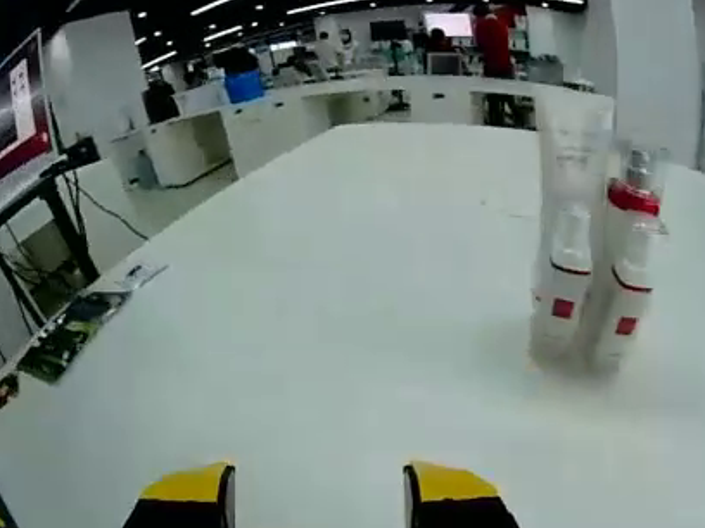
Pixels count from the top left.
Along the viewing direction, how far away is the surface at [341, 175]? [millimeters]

About 656 mm.

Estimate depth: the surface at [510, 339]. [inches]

About 10.8 in.

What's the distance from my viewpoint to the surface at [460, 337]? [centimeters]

About 28.4 cm.

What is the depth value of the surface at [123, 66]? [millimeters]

About 3556 mm.

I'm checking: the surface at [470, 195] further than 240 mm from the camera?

Yes.

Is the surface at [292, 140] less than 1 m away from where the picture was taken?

No.

